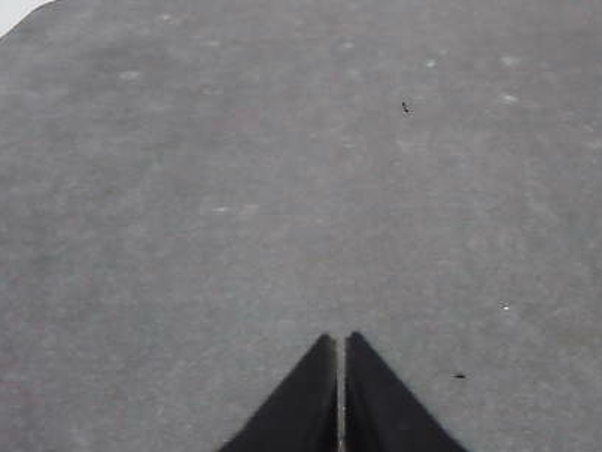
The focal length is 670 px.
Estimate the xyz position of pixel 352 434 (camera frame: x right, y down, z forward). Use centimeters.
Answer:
(0.8, 3.3, 11.0)

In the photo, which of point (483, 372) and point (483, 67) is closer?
point (483, 372)

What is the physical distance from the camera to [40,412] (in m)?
0.267

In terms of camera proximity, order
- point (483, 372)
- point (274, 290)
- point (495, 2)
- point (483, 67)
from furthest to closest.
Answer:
1. point (495, 2)
2. point (483, 67)
3. point (274, 290)
4. point (483, 372)

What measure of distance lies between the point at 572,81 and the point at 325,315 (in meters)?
0.309

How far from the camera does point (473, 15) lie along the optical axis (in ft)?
2.030

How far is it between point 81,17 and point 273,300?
45.7cm

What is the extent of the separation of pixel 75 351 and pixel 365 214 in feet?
0.520

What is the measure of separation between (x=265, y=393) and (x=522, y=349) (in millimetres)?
107

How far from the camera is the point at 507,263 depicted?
0.325 meters

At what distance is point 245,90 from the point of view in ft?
1.633

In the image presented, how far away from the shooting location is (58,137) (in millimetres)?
445

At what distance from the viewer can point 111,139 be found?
0.443m

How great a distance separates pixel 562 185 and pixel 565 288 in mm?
91

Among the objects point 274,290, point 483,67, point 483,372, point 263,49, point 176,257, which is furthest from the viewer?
point 263,49

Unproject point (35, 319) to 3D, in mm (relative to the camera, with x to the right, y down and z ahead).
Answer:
(-116, 41, 308)

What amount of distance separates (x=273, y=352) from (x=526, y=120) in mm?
260

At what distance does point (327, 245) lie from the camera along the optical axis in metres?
0.343

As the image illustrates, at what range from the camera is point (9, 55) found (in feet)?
1.872

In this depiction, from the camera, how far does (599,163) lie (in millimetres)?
397

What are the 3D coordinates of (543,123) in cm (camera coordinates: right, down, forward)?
(16.1, -6.9, 44.1)

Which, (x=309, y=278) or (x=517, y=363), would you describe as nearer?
(x=517, y=363)

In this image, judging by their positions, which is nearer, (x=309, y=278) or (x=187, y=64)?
(x=309, y=278)
